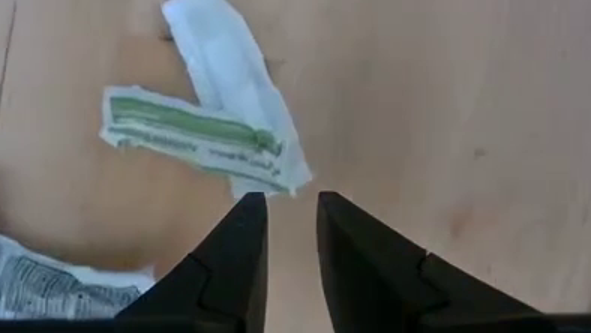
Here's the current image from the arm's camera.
**Question:** What's the approach-axis offset to the thin white packet at column 236, row 90 from the fingertips? [centimetres]
**Answer:** 2.8 cm

**Question:** How big is the sideways gap from the hand to the thin white packet at column 236, row 90, and which way? [centimetres]
**Answer:** Left 1.6 cm

